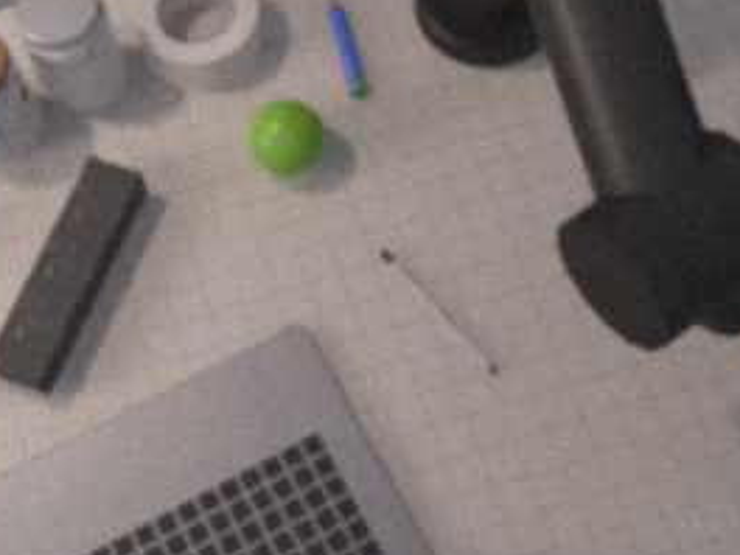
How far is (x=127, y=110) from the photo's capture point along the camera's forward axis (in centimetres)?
103.7

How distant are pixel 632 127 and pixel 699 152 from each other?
0.156ft

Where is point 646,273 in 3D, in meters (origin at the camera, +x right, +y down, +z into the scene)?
(0.171, -0.003, 0.718)

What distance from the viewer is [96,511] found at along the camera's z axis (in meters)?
0.90

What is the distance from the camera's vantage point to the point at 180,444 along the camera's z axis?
92.1cm

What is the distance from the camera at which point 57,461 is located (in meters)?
0.91

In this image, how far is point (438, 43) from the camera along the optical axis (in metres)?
1.05

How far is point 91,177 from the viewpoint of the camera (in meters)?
0.97

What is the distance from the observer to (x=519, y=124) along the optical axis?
1044 millimetres

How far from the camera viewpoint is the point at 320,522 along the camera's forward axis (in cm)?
90.3

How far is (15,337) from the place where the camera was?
91.7 cm

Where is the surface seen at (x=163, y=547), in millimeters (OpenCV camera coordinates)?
(-164, 215, 892)

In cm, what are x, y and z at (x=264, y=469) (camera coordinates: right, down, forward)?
(-8.6, 15.6, 91.5)
